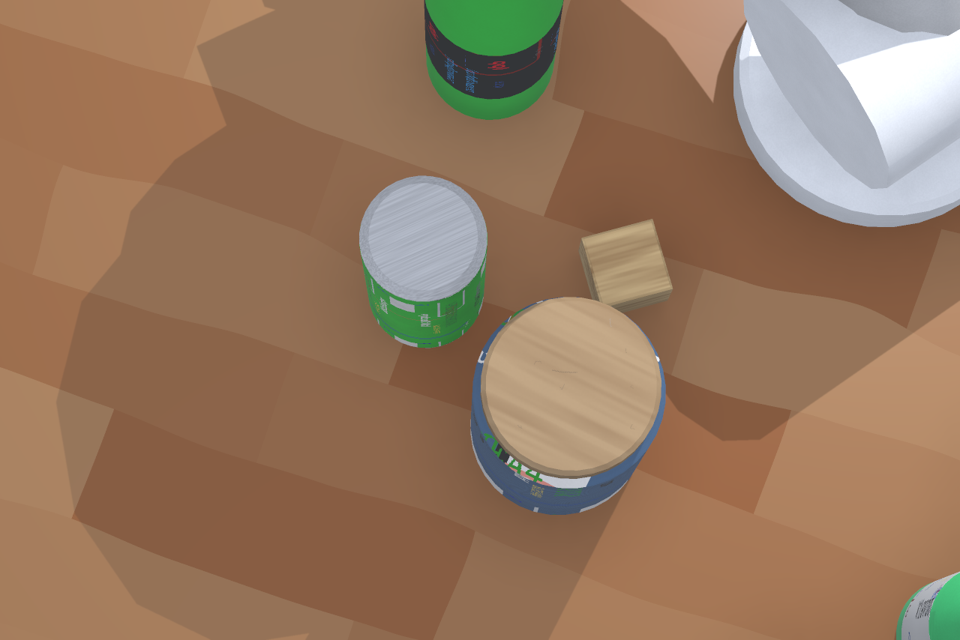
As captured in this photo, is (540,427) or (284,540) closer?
(540,427)

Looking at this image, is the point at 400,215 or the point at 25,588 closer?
the point at 400,215

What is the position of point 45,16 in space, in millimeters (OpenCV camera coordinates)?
(-203, -142, 1269)

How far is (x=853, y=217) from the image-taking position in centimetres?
124.0

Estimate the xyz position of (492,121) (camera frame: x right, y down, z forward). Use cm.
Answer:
(0.6, -9.2, 126.3)

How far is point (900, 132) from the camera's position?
43.56 inches

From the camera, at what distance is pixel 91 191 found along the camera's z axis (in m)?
1.26

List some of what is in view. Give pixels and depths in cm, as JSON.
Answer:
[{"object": "jar", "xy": [565, 405], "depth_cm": 109.6}]

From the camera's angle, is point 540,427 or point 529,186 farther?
point 529,186

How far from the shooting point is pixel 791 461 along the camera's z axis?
4.065 feet

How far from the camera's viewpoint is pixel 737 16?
50.11 inches

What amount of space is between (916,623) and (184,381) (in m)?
0.35

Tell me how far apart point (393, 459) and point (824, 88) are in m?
0.27

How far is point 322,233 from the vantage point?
1254mm

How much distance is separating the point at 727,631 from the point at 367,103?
0.968 ft

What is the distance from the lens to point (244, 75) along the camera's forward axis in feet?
4.15

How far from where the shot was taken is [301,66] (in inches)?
49.87

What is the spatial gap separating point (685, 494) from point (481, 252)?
0.604 ft
